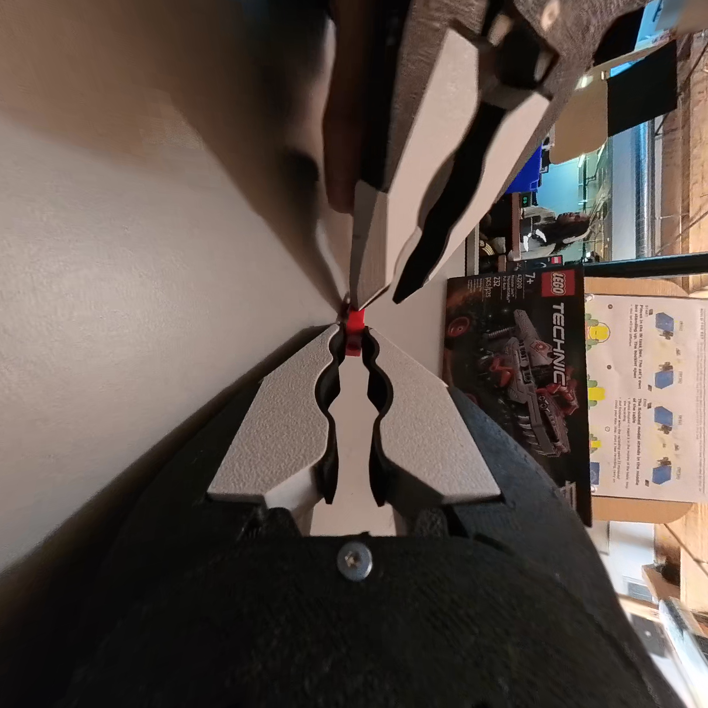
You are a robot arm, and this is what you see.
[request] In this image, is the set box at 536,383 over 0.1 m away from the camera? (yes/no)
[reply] yes
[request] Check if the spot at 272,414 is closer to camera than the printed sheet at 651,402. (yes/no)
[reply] yes
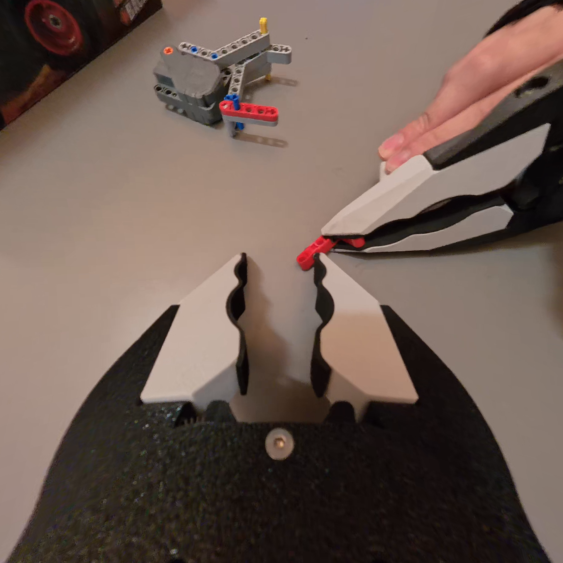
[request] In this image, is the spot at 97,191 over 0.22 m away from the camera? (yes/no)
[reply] no
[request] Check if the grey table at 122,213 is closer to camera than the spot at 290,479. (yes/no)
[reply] no
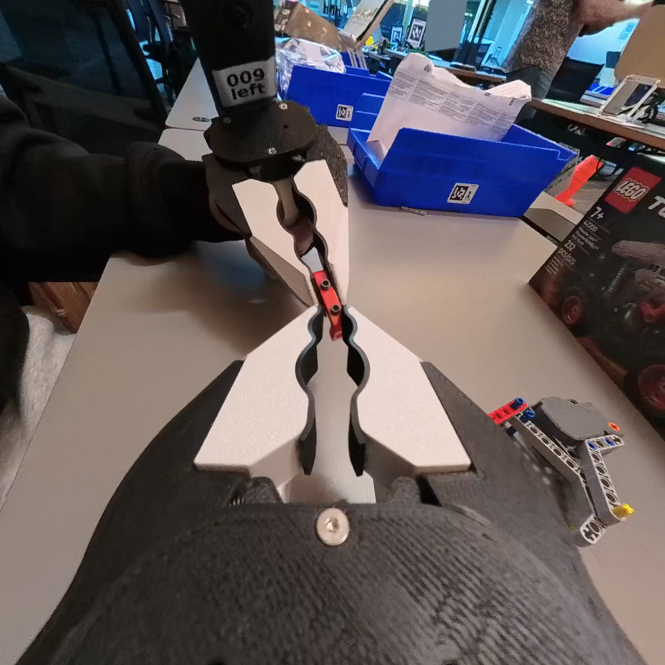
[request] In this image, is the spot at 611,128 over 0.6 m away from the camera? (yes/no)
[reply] yes
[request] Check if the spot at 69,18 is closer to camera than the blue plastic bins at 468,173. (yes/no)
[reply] no
